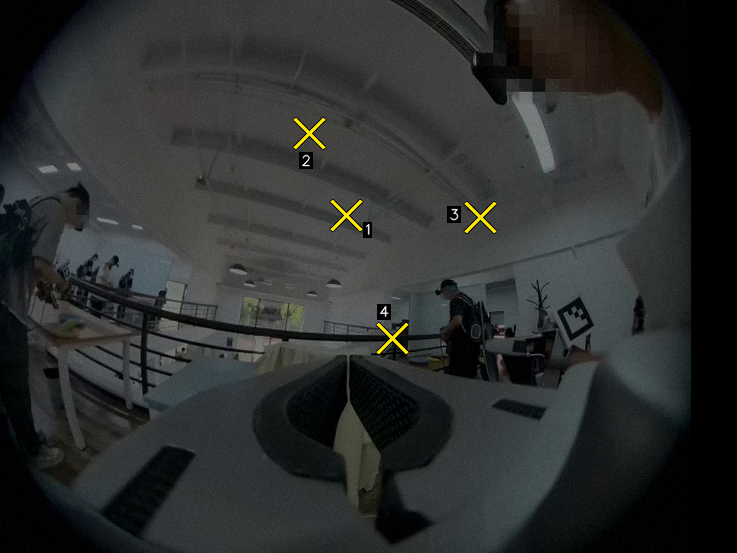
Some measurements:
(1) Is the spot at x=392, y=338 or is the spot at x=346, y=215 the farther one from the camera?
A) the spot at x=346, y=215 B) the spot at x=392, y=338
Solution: A) the spot at x=346, y=215
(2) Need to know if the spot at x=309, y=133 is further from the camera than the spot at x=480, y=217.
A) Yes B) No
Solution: B) No
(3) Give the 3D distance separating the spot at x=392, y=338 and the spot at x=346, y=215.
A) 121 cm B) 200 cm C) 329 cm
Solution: C) 329 cm
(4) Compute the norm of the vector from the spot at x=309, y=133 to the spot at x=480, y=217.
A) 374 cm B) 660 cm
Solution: A) 374 cm
